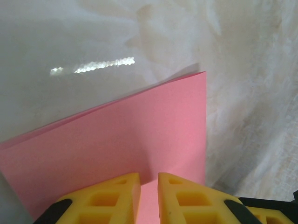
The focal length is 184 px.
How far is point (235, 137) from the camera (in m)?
0.148
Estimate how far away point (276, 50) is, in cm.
15.6
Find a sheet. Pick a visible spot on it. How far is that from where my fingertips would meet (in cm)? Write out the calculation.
Where the fingertips would meet: at (147, 180), depth: about 9.4 cm
Sheet: at (130, 130), depth: about 8.2 cm
Ahead = object depth - fingertip depth = 8.2 - 9.4 = -1.2 cm
Right of the fingertips: about -0.8 cm
Down from the fingertips: about -2.7 cm
Straight-line distance = sqrt(ahead^2 + right^2 + down^2) = sqrt((-1.2)^2 + (-0.8)^2 + (-2.7)^2) = 3.1 cm
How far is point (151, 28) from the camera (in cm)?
7.6
